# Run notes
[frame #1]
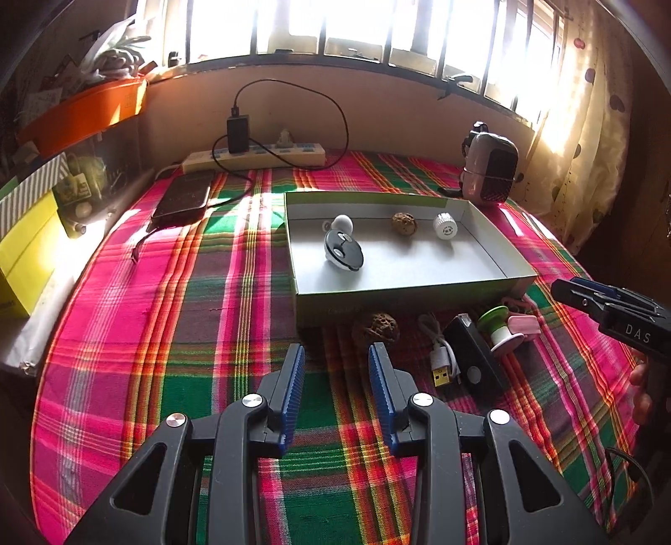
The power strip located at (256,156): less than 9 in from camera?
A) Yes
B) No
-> B
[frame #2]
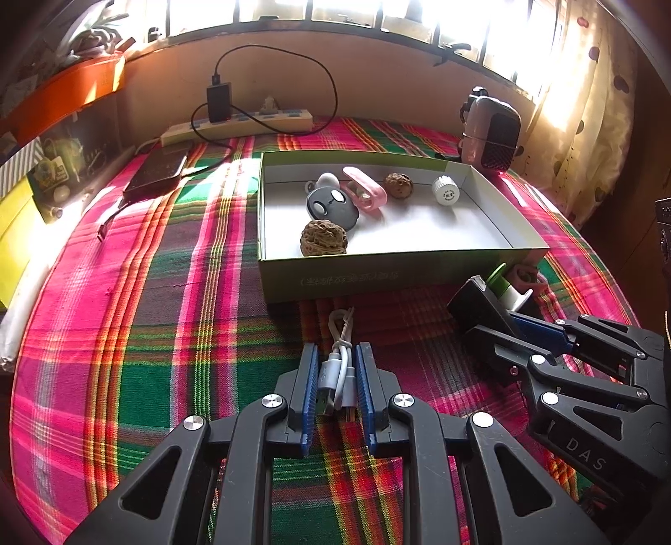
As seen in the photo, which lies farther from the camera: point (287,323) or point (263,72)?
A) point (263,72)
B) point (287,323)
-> A
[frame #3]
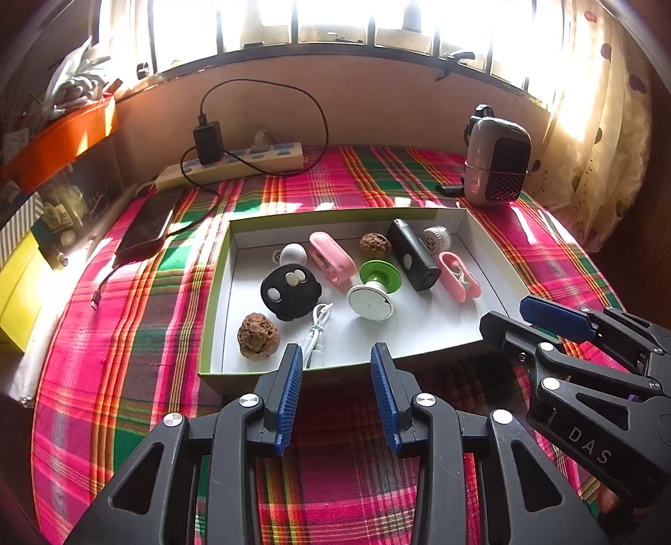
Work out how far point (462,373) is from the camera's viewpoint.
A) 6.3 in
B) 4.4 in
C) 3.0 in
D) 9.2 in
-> A
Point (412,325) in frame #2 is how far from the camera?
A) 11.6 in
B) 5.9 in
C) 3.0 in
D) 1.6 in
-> B
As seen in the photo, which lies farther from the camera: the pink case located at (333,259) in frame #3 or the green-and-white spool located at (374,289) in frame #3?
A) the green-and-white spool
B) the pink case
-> B
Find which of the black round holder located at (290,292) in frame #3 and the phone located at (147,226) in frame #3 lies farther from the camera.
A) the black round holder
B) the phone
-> B
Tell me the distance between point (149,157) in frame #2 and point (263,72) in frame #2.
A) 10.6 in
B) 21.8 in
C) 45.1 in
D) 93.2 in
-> A
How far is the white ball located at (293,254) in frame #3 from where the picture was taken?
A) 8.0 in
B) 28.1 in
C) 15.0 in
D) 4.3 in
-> A
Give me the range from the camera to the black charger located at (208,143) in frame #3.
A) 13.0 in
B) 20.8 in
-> A
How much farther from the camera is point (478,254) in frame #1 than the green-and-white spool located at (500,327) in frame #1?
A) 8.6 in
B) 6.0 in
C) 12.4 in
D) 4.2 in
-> D
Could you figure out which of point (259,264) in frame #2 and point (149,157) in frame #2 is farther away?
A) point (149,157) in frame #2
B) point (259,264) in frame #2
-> A
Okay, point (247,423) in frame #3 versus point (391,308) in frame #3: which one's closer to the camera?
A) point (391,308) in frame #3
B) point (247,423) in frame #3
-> B
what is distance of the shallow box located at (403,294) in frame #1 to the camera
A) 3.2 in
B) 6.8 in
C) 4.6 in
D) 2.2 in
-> B
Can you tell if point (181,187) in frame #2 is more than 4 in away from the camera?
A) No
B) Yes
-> B
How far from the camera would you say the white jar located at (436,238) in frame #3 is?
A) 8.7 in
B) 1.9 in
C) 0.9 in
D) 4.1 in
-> A
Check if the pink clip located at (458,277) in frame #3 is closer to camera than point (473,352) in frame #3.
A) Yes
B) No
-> B
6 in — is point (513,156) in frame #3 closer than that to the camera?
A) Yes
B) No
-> B
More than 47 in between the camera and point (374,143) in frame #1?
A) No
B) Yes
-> A
